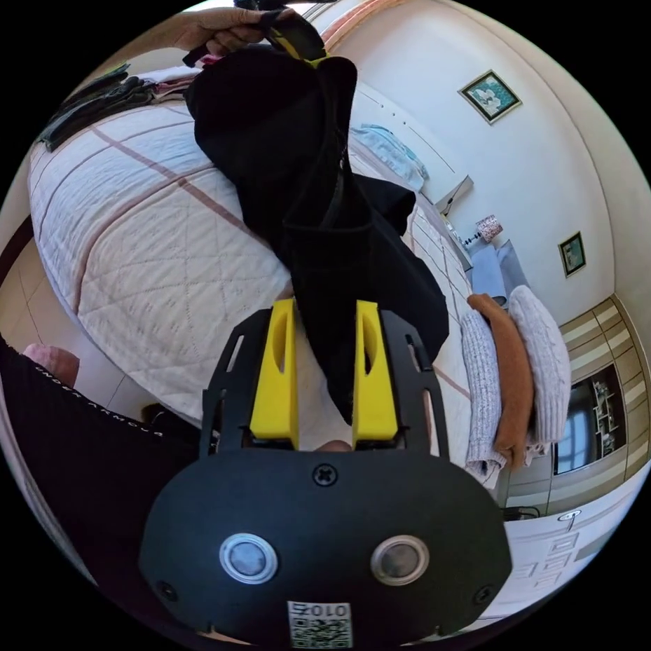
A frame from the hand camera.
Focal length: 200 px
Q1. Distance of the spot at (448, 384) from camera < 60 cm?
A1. yep

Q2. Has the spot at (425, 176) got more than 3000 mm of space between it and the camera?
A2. nope

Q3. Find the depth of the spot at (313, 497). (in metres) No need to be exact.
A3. 0.04 m.

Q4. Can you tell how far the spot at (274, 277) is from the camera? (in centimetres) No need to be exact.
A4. 18 cm, roughly.

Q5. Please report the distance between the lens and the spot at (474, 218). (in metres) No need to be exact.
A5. The depth is 1.66 m.

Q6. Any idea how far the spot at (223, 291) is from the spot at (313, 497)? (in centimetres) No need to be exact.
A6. 15 cm or so.

